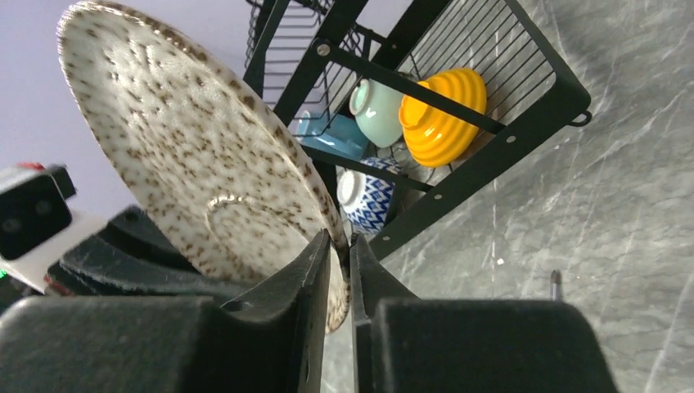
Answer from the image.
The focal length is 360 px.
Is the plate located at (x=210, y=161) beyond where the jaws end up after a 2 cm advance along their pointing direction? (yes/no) Yes
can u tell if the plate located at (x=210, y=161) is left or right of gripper Left
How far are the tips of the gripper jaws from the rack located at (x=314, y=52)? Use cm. 14.1 cm
